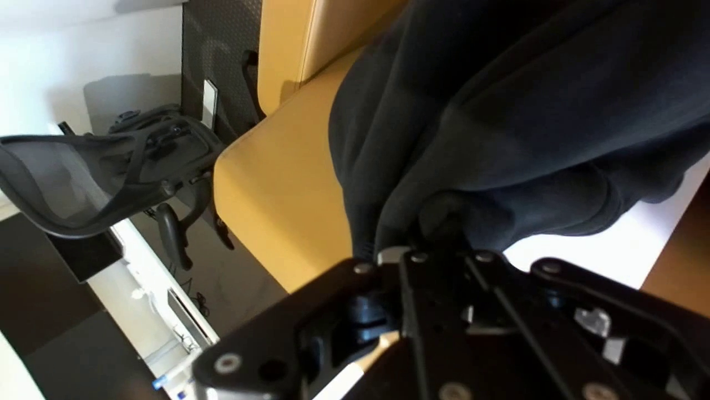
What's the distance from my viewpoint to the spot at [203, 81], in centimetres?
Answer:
226.6cm.
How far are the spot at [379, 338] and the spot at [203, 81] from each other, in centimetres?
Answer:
241.2cm.
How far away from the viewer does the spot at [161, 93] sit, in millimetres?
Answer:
2328mm.
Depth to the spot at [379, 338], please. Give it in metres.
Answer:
0.129m.
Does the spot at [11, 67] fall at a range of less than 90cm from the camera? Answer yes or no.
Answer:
No.
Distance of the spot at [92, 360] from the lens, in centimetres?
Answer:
186.5cm.
